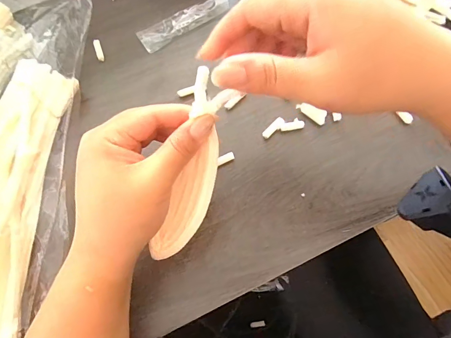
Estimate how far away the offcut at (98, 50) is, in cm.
37.9
